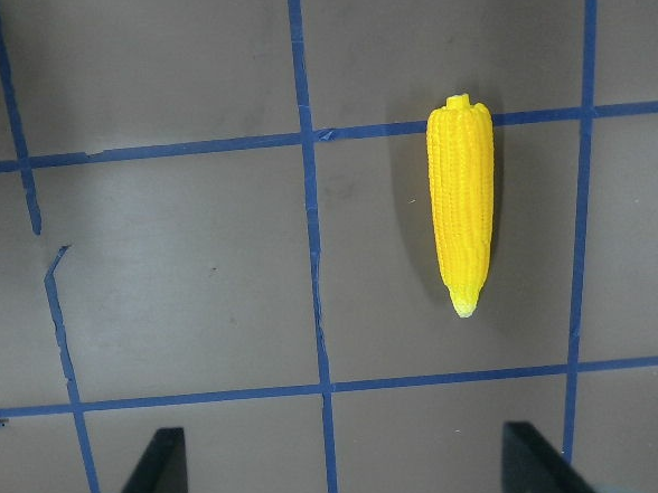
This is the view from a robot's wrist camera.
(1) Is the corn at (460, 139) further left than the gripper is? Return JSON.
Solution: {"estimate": false}
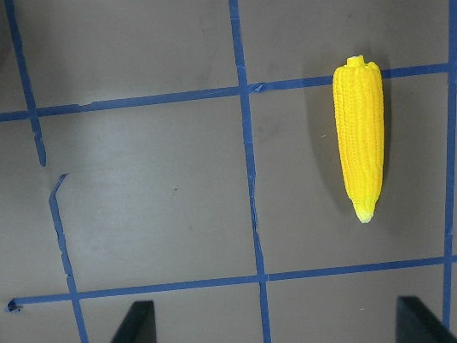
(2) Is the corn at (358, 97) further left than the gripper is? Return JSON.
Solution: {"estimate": false}
